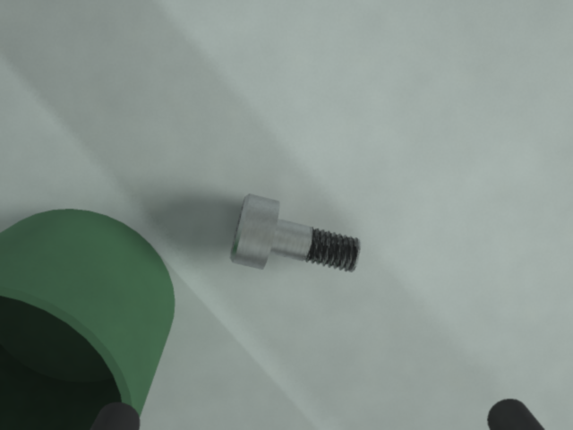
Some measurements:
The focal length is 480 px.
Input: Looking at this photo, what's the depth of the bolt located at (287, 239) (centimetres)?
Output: about 20.1 centimetres
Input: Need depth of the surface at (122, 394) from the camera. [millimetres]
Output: about 152 millimetres
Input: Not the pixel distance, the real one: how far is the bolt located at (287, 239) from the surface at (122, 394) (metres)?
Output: about 0.085 metres
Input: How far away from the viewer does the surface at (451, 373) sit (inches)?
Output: about 9.8 inches
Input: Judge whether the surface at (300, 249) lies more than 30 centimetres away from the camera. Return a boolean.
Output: false
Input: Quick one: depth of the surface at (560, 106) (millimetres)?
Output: about 214 millimetres
